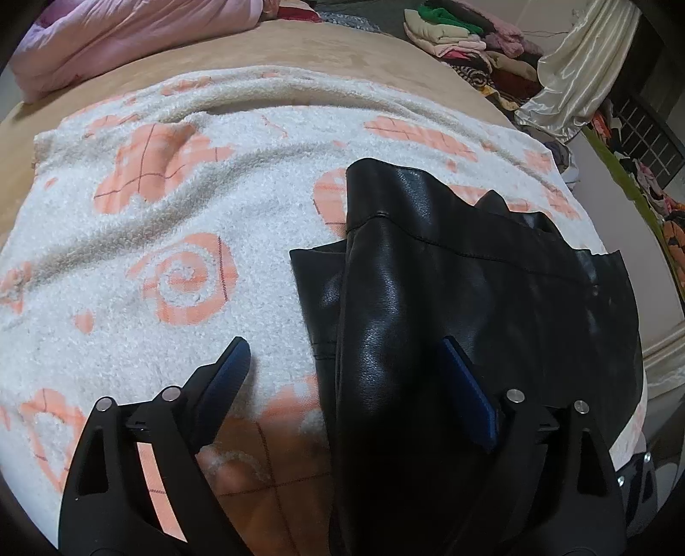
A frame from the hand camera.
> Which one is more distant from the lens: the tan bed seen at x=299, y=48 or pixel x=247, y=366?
the tan bed seen at x=299, y=48
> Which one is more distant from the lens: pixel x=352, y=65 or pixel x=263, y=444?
pixel x=352, y=65
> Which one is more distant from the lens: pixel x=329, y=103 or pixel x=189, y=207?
pixel x=329, y=103
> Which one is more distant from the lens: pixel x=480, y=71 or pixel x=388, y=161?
pixel x=480, y=71
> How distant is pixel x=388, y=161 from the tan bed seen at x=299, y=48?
51.4 centimetres
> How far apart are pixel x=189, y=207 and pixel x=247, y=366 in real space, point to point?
11.8 centimetres
